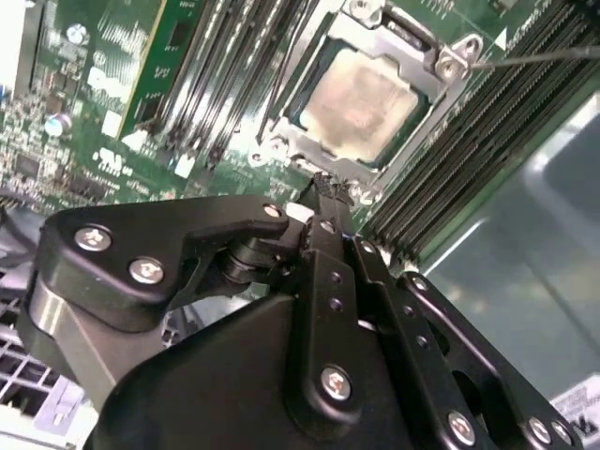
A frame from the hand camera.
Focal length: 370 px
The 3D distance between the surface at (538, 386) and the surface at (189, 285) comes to 13 cm.
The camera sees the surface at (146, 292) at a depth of 6 cm.
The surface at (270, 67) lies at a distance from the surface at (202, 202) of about 9 cm.
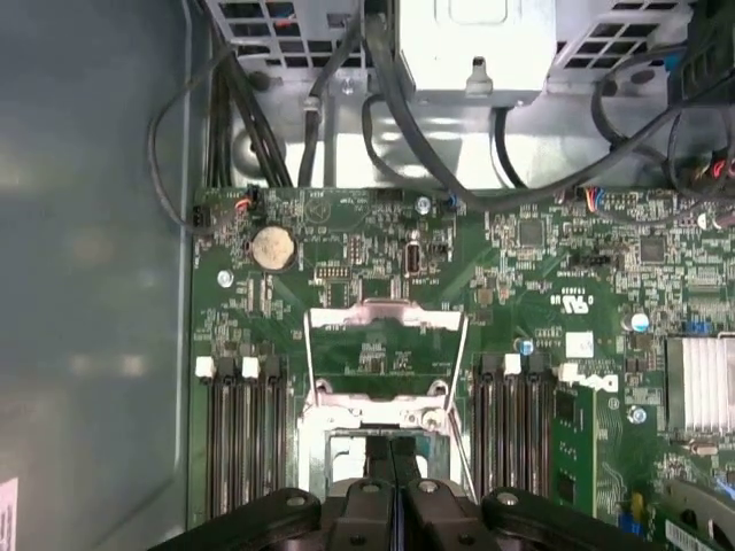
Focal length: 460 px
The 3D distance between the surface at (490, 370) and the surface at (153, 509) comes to 15 cm.
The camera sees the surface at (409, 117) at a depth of 16 cm.
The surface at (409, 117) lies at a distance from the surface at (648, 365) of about 16 cm.
